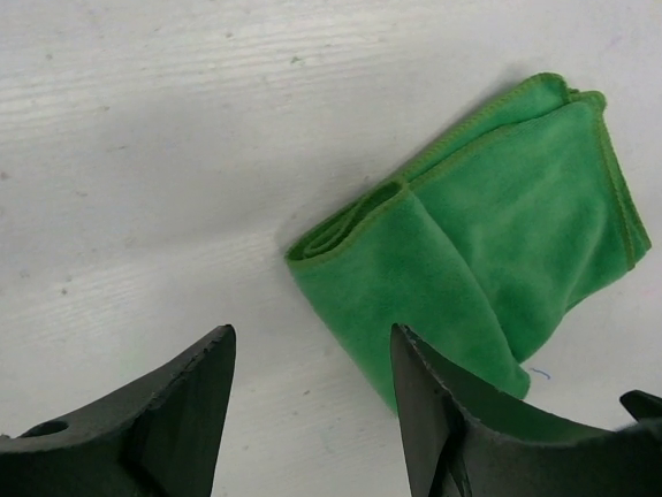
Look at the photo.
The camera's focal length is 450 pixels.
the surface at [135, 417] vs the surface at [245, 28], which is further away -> the surface at [245, 28]
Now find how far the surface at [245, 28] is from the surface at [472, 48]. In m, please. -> 0.121 m
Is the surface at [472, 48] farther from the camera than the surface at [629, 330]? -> no
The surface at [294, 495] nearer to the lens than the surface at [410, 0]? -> no
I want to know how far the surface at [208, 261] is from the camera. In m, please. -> 0.235 m
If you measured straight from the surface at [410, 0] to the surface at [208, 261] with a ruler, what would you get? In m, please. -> 0.168 m
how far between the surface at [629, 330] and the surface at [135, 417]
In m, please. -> 0.383 m
